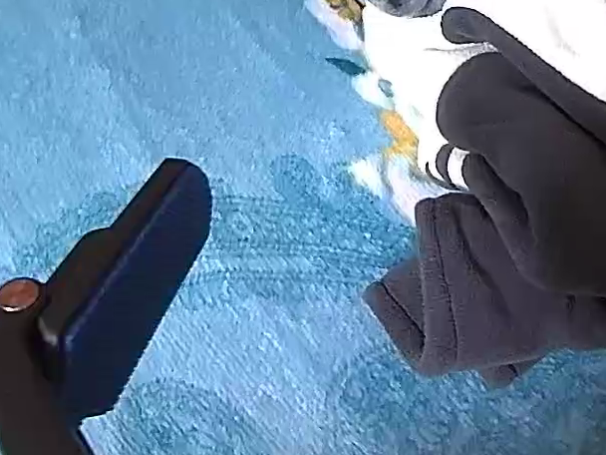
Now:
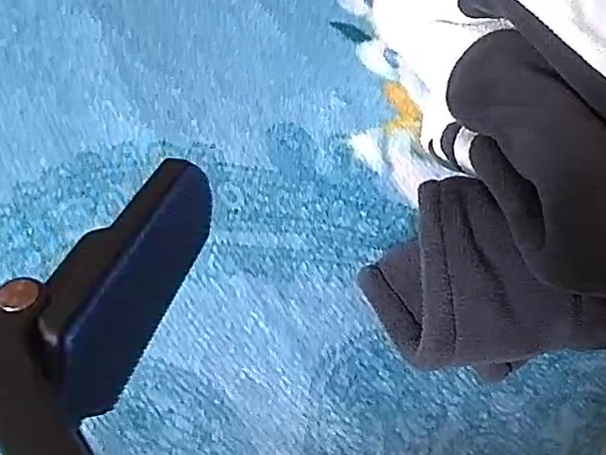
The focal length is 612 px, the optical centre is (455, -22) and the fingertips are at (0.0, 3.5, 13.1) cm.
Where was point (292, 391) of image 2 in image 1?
[307, 406]
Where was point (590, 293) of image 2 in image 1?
[582, 293]
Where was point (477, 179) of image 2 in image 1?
[470, 194]
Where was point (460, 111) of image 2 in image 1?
[450, 132]
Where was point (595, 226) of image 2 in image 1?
[583, 230]
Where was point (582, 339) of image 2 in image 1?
[580, 339]
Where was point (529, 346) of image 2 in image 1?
[528, 347]
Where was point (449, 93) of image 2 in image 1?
[438, 116]
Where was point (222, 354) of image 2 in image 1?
[239, 373]
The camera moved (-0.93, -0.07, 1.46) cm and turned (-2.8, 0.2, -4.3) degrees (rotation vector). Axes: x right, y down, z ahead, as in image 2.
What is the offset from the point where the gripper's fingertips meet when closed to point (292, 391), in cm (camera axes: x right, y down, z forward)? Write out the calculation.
Same point in image 1: (307, 406)
Lens distortion: too large to triangulate
Depth ~ 17.4 cm
Right of the camera ~ -5.8 cm
Down from the camera ~ 14.5 cm
From the fingertips = (right, down, depth) - fingertips = (-5.8, 14.5, 17.4) - (0.0, 3.5, 13.1) = (-5.8, 11.0, 4.3) cm
Would closing now pinch that exact spot? no
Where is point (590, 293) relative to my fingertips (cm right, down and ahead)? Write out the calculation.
Same point in image 1: (582, 293)
Lens distortion: too large to triangulate
Depth ~ 16.7 cm
Right of the camera ~ 4.1 cm
Down from the camera ~ 9.7 cm
From the fingertips = (right, down, depth) - fingertips = (4.1, 9.7, 16.7) - (0.0, 3.5, 13.1) = (4.1, 6.2, 3.6) cm
Would closing now pinch that exact spot? no
